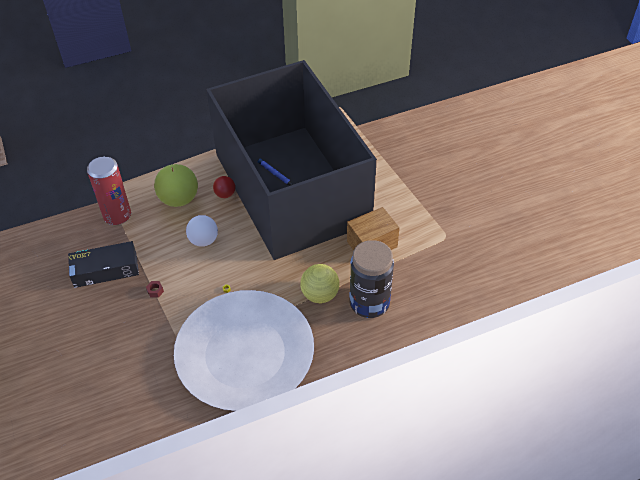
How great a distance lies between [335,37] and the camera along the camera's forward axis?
8.425 ft

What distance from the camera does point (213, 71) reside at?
2.864 m

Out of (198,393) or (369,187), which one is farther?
(369,187)

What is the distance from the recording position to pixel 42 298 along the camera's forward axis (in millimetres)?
1354

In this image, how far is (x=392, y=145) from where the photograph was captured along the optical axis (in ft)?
5.213

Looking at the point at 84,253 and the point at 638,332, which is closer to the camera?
the point at 638,332

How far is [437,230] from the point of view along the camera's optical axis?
4.730ft

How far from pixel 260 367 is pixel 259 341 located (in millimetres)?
49

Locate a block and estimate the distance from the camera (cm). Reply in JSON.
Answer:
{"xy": [373, 229], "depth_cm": 137.3}

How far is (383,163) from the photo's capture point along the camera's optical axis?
1555 mm

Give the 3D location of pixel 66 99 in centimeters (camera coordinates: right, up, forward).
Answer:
(-90.3, 50.0, 277.2)

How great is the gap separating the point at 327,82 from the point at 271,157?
1.202 m

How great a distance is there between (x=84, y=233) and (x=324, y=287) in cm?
48.0

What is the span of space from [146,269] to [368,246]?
41.6 cm

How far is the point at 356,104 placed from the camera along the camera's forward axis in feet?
8.982

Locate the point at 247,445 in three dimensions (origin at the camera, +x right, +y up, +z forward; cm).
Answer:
(-8.5, -24.0, 90.9)

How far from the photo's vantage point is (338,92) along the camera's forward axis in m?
2.753

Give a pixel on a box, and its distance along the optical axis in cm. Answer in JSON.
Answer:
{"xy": [103, 264], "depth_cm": 135.5}

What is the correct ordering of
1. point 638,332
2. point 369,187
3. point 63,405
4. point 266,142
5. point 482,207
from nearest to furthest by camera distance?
point 638,332 → point 63,405 → point 369,187 → point 482,207 → point 266,142
